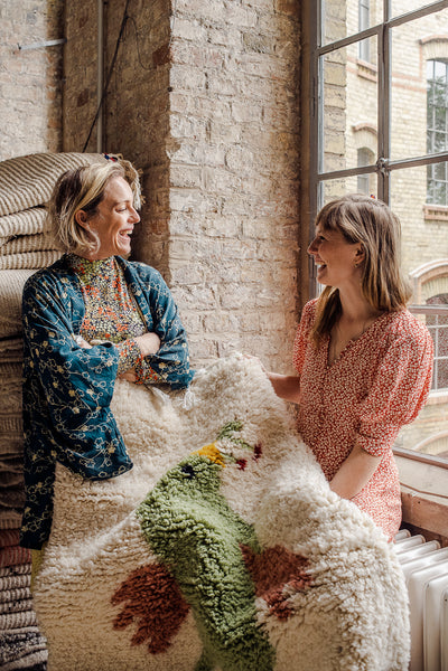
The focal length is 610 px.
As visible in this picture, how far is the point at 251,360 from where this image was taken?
6.32 ft

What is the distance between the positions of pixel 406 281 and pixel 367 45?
1188mm

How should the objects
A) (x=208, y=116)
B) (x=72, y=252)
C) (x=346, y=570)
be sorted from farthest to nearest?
(x=208, y=116) → (x=72, y=252) → (x=346, y=570)

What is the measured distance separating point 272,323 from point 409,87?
1057 millimetres

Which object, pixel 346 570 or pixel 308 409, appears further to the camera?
pixel 308 409

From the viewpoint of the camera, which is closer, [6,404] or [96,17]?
[6,404]

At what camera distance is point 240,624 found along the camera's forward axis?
4.57 ft

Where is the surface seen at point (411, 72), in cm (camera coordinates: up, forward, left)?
(94, 219, -67)

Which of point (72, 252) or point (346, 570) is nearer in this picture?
point (346, 570)

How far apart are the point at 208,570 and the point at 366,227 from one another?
965mm

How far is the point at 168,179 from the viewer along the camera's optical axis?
2344 millimetres

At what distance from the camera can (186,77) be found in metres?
2.36

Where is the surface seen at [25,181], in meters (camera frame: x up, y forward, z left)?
(0.55, 2.19, 0.71)

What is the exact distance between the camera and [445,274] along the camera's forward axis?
213cm

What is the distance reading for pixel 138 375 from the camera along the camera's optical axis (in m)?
1.88

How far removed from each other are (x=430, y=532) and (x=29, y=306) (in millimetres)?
1410

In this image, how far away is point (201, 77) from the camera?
2.39m

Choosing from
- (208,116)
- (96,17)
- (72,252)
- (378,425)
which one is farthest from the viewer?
(96,17)

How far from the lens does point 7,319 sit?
81.6 inches

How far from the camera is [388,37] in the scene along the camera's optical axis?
2.24m

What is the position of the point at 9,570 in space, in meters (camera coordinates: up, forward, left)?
(-0.82, 2.14, 0.75)

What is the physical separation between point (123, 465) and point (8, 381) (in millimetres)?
621

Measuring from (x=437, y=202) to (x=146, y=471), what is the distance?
1330 millimetres
